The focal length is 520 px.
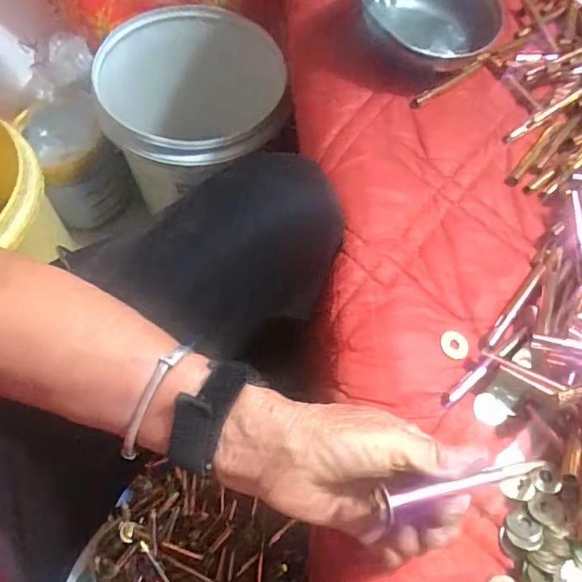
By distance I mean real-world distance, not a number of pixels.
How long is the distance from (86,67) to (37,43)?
0.12 m

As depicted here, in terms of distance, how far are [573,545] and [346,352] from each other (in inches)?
7.38

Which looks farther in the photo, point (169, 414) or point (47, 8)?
point (47, 8)

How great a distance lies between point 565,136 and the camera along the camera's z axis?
1.500 ft

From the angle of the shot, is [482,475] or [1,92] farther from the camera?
[1,92]

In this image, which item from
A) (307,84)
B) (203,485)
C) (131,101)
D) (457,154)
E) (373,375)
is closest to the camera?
(373,375)

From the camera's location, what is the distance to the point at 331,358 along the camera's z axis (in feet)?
1.25

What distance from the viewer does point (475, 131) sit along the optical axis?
461mm

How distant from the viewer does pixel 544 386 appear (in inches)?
13.66

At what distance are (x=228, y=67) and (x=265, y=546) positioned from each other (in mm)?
682

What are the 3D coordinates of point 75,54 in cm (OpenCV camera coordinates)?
(-33.2, -36.8, 82.7)

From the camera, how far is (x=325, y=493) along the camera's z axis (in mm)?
287

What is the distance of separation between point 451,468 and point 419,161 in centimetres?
27.0

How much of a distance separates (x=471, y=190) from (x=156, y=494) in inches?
21.24

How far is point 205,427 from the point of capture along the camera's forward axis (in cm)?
28.4

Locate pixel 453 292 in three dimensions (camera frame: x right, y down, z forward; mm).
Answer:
(128, 1, 398)

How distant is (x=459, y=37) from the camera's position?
1.646 feet

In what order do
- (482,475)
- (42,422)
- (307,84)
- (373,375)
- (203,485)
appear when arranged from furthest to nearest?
(203,485) > (307,84) > (42,422) > (373,375) > (482,475)

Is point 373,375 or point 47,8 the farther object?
point 47,8

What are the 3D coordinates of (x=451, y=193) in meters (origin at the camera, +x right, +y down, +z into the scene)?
(0.138, -0.083, 0.434)

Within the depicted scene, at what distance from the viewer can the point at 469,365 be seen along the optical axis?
36.7cm

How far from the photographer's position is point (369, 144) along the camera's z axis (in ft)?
1.47

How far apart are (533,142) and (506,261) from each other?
0.13 meters
